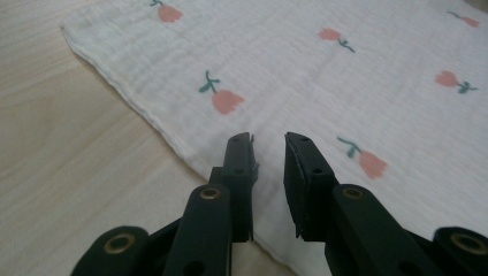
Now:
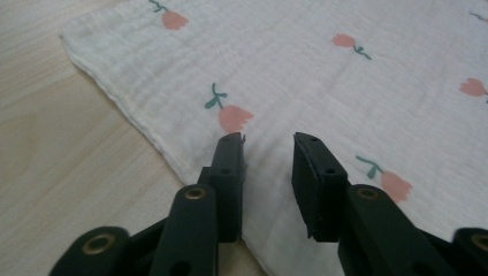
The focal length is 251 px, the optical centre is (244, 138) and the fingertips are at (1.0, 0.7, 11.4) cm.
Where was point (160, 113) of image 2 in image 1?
[157, 96]
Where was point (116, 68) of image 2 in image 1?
[115, 57]
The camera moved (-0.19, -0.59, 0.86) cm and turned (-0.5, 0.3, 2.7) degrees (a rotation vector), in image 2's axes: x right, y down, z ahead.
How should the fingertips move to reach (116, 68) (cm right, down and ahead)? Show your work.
Same point in image 1: (115, 57)
Lens distortion: small
With the camera's turn undone = (115, 57) rotated by (0.5, -0.3, -2.7) degrees = (109, 61)
Parallax in x = 109 − 116 = -7 px, too small to triangulate
Depth by eye ≈ 13.9 cm
Right of the camera = (x − centre x) × depth / focal length = (116 − 244) × 13.9 / 251 = -7.1 cm
Down from the camera = (y − centre y) × depth / focal length = (68 − 138) × 13.9 / 251 = -3.9 cm
From the fingertips = (right, down, depth) − fingertips = (-7.1, -3.9, 13.9) − (1.0, 0.7, 11.4) = (-8.1, -4.6, 2.5) cm
Between the fingers? no
